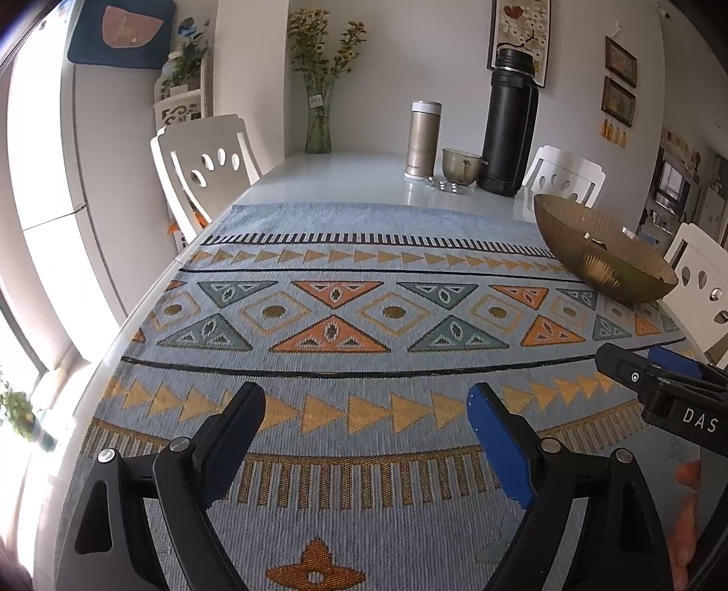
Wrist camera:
| depth reading for point [308, 284] | 0.260 m |
| depth diff point [473, 258] - point [327, 472] | 0.199 m |
| distance camera to point [398, 321] | 0.228 m |
| straight-line distance point [473, 258] to point [310, 537] | 0.319 m |
| greater camera distance (point [443, 434], point [310, 537]) | point [443, 434] |
| point [327, 472]–point [574, 439] distance | 0.162 m |
| measured depth of point [574, 439] | 0.137 m |
